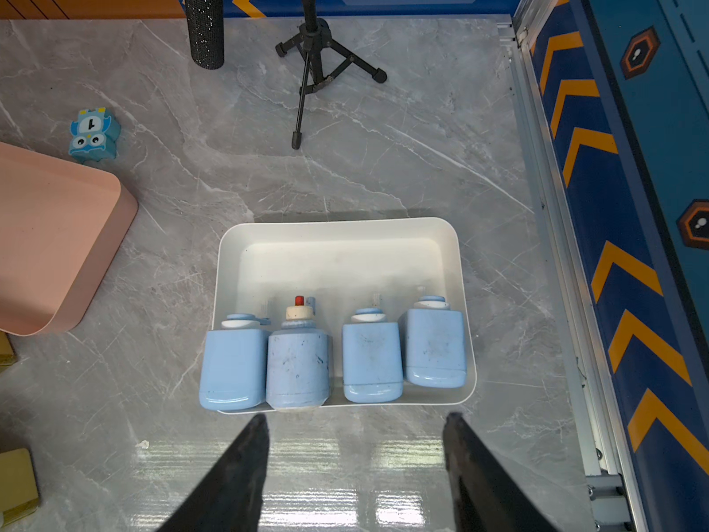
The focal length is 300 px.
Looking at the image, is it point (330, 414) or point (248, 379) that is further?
point (330, 414)

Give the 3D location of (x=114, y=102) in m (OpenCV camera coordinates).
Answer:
(-0.357, -0.228, 0.442)

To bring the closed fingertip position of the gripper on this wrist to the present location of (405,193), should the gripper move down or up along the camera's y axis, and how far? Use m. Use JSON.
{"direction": "up", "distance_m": 0.140}

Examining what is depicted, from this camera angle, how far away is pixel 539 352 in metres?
0.346

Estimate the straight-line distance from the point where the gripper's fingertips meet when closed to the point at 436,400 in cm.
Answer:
22.9

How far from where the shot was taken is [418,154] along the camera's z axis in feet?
1.368

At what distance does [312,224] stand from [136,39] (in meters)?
0.441

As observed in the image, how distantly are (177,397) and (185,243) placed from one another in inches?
6.76

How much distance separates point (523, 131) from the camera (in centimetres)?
43.1

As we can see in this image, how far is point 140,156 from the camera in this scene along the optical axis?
417mm

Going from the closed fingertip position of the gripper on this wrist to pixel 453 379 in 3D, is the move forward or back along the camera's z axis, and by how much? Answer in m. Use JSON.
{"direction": "forward", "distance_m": 0.166}

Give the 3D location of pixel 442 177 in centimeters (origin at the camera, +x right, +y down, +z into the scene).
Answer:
(12.2, -11.5, 40.7)

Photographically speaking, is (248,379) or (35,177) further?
(35,177)

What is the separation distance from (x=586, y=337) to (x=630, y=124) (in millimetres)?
245

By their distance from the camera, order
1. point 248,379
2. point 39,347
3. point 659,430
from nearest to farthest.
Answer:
point 248,379 → point 659,430 → point 39,347

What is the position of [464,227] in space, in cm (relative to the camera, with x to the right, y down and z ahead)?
(14.4, -4.8, 38.7)

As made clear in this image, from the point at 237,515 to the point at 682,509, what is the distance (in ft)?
1.519

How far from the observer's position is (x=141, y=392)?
0.337 meters

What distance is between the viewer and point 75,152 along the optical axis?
401 millimetres

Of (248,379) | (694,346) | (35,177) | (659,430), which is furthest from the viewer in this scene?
(35,177)

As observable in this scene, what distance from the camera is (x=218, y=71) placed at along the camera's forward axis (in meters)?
0.457

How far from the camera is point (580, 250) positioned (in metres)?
0.425

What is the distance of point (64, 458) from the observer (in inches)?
12.65

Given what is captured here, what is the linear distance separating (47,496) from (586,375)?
602mm

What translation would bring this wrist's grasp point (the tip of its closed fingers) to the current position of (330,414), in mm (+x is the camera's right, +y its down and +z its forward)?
(-27, 102, 234)

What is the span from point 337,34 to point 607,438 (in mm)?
635

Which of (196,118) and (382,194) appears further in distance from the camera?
(196,118)
